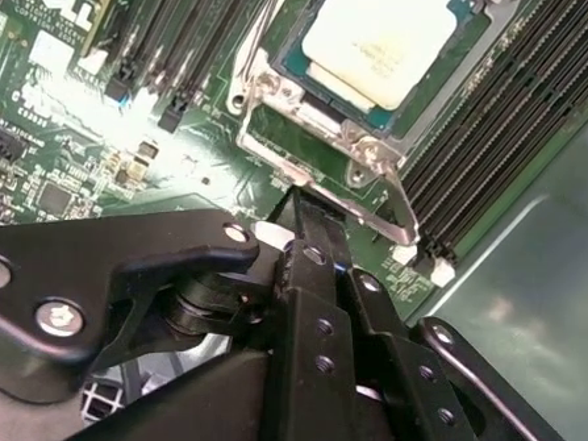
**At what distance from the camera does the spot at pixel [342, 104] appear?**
Depth: 19.8 cm.

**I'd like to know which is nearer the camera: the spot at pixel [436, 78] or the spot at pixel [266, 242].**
The spot at pixel [266, 242], by the look of it.

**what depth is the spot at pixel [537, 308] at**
18.8 cm.

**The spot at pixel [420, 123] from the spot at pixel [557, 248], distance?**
Roughly 6.9 cm in a straight line.

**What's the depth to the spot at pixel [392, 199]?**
The camera is 21.9 cm from the spot at pixel [392, 199].

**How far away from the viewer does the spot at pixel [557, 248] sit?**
About 19.5 cm from the camera.

